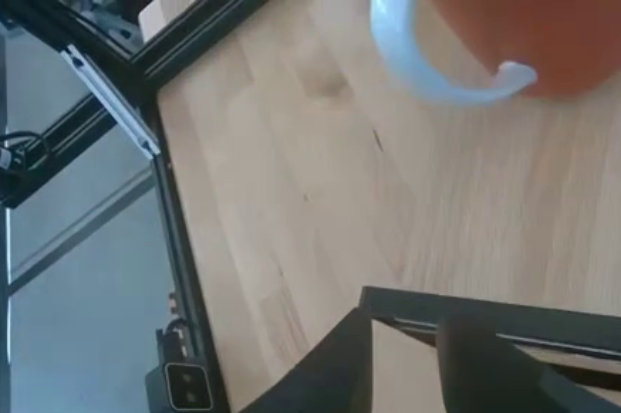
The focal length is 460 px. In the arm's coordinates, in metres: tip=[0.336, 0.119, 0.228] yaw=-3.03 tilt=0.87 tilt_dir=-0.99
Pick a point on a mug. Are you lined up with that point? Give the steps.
Mug: pixel (596, 34)
Going straight down, the gripper lands at: (555, 404)
Error right in the picture: about 0.056 m
Error up in the picture: about 0.124 m
Picture right, in the arm's axes = (cos(yaw), sin(yaw)) = (cos(-3.03), sin(-3.03)) = (-0.994, -0.111)
Picture up, in the arm's axes = (-sin(yaw), cos(yaw)) = (0.111, -0.994)
Move = error right * picture right + error up * picture up = 0.056 * (-0.994, -0.111) + 0.124 * (0.111, -0.994) = (-0.042, -0.129) m
New position = tip + move = (0.336, 0.119) + (-0.042, -0.129) = (0.294, -0.010) m
Length of the move = sqrt((-0.042)^2 + (-0.129)^2) = 0.136 m
Lined up (within 0.02 m)? 0.136 >= 0.02, so no
